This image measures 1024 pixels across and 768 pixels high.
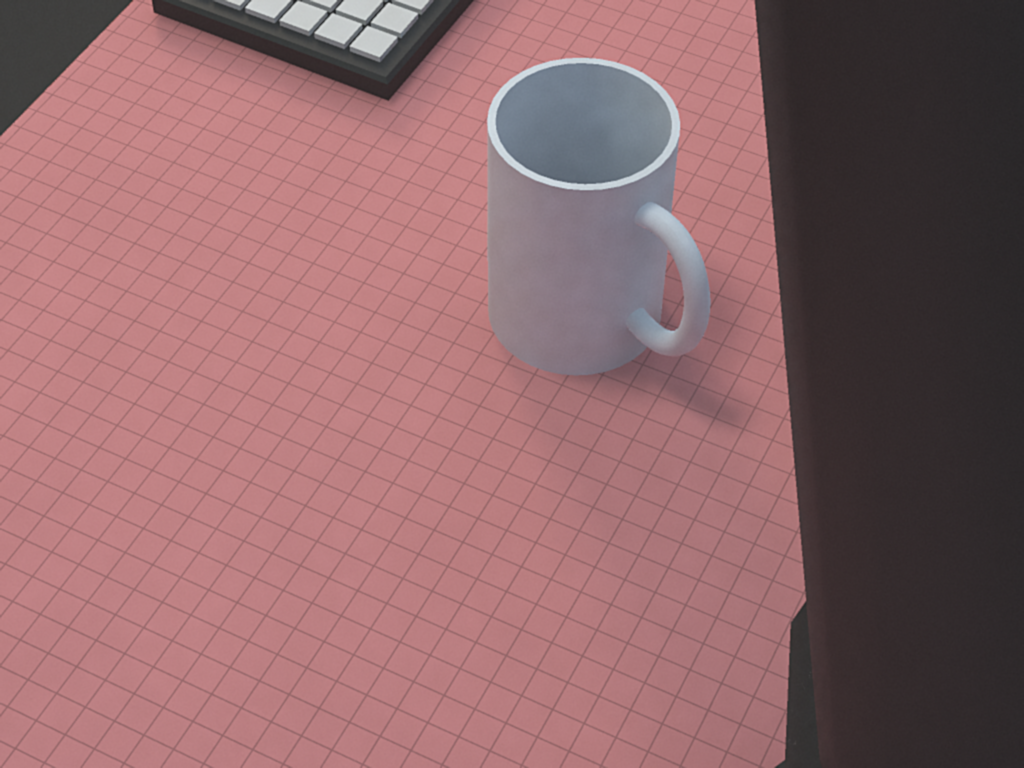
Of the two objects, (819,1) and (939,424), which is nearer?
(819,1)

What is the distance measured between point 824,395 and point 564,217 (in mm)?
344

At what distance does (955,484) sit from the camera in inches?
14.48

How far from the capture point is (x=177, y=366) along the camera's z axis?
2.565ft

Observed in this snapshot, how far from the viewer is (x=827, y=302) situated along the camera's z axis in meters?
0.352

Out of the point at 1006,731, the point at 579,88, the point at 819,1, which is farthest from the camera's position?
the point at 579,88

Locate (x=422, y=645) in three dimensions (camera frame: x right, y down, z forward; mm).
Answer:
(-33, 95, 699)

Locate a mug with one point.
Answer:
(586, 237)

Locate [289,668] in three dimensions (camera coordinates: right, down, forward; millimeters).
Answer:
(-80, 102, 692)

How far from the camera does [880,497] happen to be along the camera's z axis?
0.382 meters

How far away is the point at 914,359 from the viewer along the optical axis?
0.346m

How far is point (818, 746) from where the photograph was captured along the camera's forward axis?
52.8cm

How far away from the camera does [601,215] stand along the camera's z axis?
0.710m

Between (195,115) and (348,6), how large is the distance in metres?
0.090

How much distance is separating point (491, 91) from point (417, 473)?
222 millimetres

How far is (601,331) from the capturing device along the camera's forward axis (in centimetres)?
76.1

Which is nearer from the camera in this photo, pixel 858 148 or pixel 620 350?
pixel 858 148

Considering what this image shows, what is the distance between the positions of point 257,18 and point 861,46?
0.638 metres
